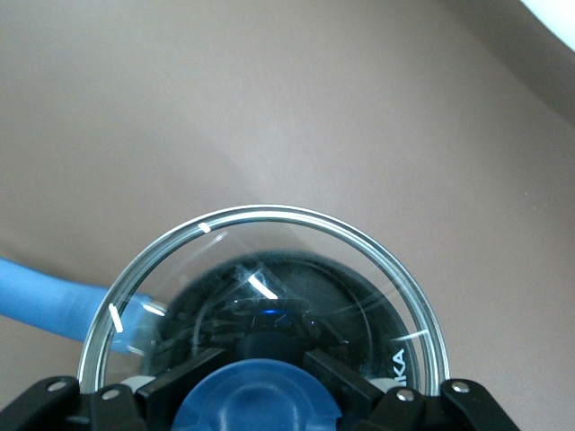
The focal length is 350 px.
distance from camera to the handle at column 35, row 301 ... 8.0 in
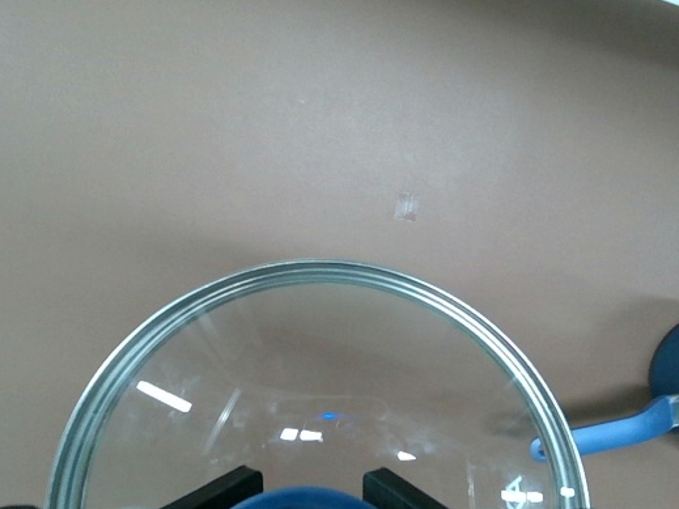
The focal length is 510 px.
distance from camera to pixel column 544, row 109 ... 21.5 in
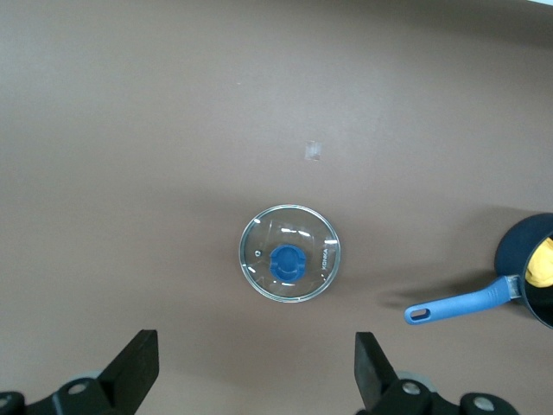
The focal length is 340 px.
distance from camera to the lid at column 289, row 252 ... 20.2 in
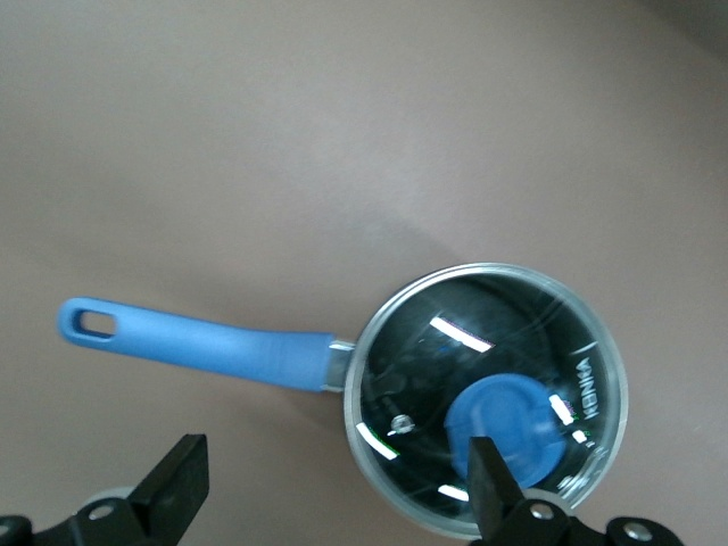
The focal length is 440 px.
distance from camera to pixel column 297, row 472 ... 14.1 in
